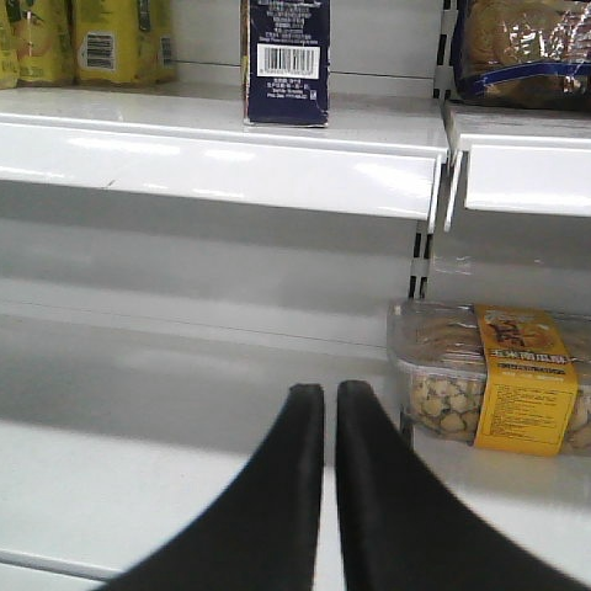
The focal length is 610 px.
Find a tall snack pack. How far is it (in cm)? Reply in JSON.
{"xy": [115, 43], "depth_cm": 50.5}
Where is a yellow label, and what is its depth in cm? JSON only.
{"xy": [531, 381], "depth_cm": 51.0}
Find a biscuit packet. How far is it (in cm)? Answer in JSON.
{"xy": [528, 54], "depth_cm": 47.8}
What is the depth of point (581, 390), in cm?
50.8
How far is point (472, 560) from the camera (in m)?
0.063
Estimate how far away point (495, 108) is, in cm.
47.4
